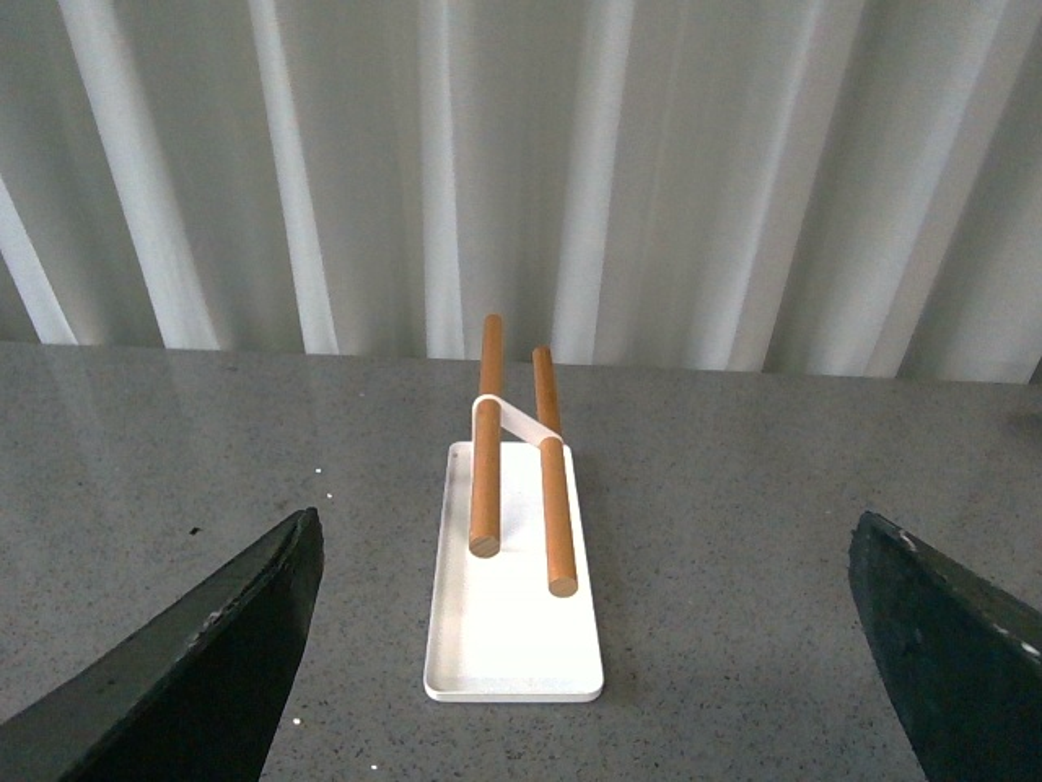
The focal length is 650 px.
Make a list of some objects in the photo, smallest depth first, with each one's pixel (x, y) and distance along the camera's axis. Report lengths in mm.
- brown wooden stick: [484, 527], 311 mm
- brown wooden stick: [562, 579], 311 mm
- white strap: [515, 421], 409 mm
- white rectangular tray: [497, 634], 414 mm

